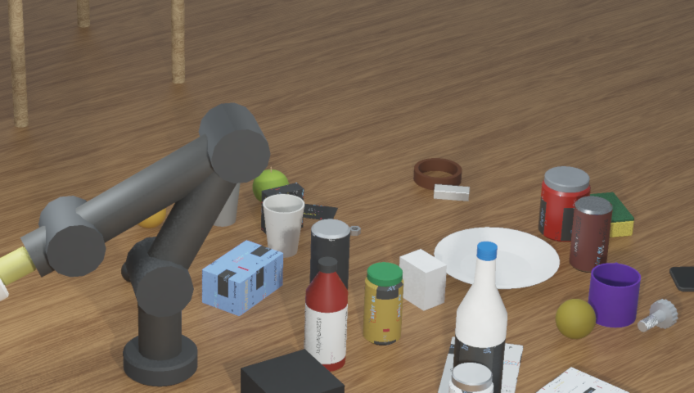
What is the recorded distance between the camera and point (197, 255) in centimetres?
328.1

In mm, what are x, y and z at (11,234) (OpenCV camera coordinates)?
(-600, 68, 3328)

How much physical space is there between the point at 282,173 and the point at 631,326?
0.732 m

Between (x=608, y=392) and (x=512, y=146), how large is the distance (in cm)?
98.7

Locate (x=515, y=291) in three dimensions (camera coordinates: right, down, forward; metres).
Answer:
(0.292, 0.164, 3.206)

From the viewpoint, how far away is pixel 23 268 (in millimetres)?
2809

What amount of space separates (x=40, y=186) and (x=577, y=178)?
1004 mm

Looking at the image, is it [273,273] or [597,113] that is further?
[597,113]

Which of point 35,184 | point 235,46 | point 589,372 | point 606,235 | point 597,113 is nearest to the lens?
point 589,372

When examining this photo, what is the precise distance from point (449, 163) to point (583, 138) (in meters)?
0.331

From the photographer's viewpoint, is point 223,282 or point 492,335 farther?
point 223,282

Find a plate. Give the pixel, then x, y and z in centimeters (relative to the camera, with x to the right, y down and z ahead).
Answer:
[512,259], at (29.4, 11.3, 329.7)

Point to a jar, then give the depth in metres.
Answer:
(470, 379), 2.682 metres

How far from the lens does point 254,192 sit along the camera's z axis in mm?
3443

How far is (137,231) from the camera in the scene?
11.005 ft

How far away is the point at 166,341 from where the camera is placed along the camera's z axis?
2896 millimetres

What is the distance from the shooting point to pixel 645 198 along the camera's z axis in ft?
11.602

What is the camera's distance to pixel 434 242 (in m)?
3.353

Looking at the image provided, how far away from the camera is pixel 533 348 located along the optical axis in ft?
9.986
